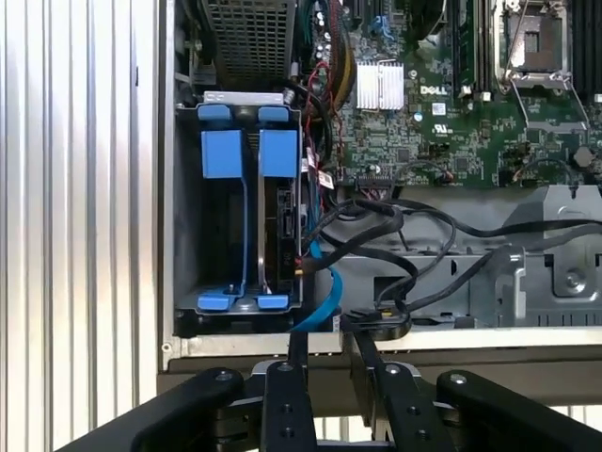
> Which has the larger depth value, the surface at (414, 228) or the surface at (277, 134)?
surface at (414, 228)
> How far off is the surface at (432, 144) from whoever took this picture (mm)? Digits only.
352
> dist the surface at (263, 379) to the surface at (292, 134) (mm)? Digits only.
136
